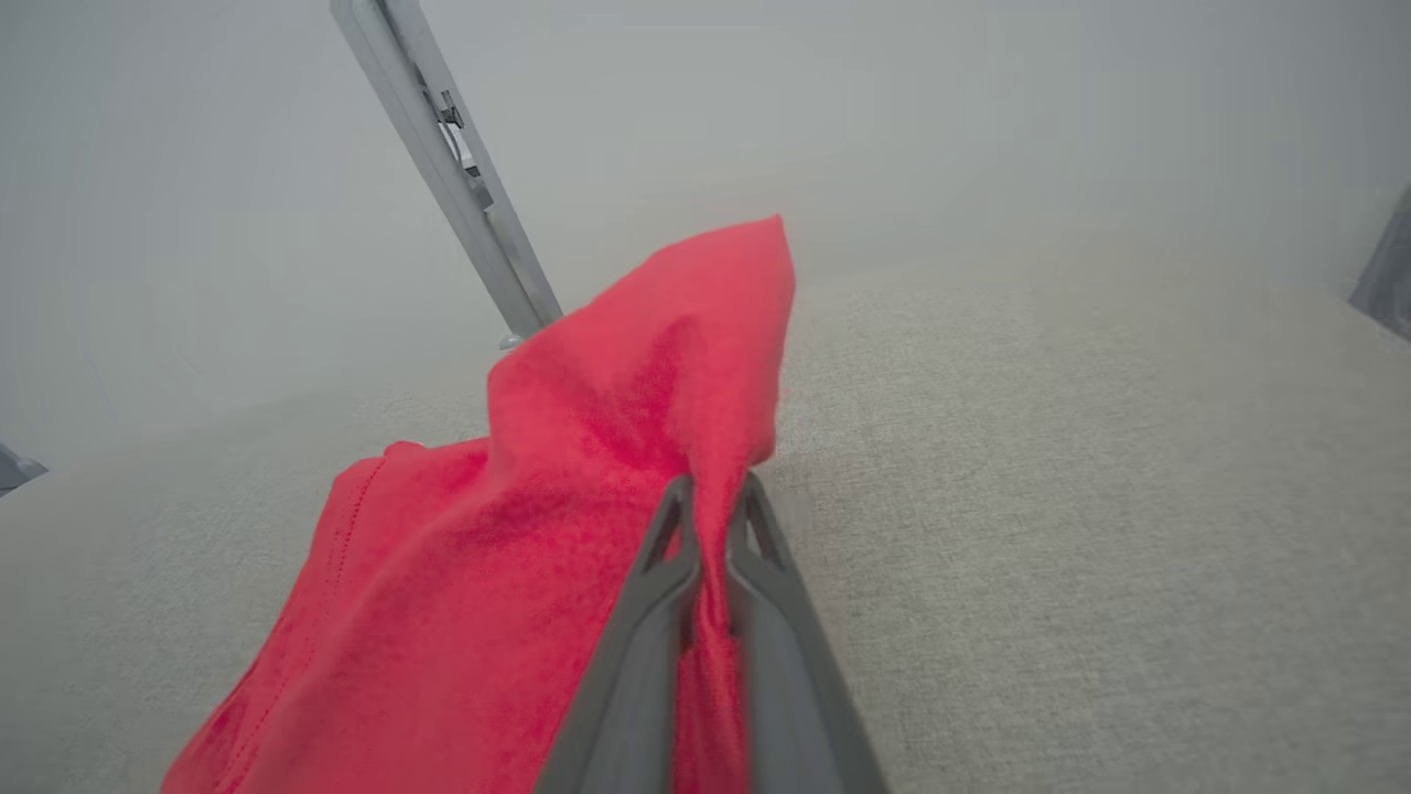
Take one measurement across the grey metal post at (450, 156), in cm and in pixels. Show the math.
True span: about 7.1 cm
Edge pixels: (421, 172), (481, 141)
Span in the image = sqrt((481 - 421)^2 + (172 - 141)^2) = 68 px
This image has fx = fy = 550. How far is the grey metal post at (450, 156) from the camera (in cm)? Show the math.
Distance = focal length * true span / span in the image = 550 * 7.1 / 68 = 57.4 cm
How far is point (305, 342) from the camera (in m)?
0.693
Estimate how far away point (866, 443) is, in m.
0.220
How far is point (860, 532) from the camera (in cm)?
18.9
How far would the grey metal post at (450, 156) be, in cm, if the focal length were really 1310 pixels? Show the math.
Distance = focal length * true span / span in the image = 1310 * 7.1 / 68 = 136.8 cm
